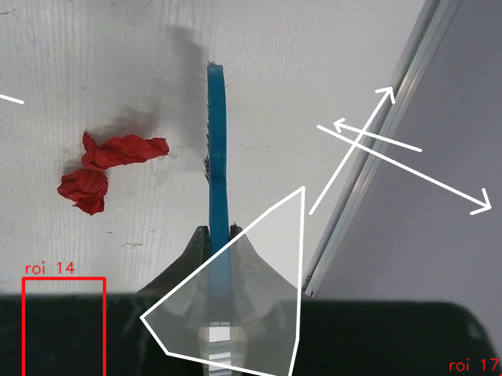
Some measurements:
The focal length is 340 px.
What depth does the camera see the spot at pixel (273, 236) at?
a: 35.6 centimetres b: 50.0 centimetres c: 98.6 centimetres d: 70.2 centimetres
a
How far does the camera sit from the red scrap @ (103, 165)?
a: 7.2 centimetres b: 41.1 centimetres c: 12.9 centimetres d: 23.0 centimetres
d
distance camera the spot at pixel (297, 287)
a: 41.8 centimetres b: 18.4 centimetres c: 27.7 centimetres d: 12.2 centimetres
a
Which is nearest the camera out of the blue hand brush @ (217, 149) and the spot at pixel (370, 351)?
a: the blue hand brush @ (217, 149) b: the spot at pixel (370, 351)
b
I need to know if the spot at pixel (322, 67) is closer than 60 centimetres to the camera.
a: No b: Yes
b
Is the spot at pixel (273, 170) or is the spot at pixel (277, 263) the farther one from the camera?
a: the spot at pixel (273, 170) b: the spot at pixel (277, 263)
b
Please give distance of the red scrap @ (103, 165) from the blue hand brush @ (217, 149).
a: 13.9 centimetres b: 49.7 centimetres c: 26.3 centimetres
a
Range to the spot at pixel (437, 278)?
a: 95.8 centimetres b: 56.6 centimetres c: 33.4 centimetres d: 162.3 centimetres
c
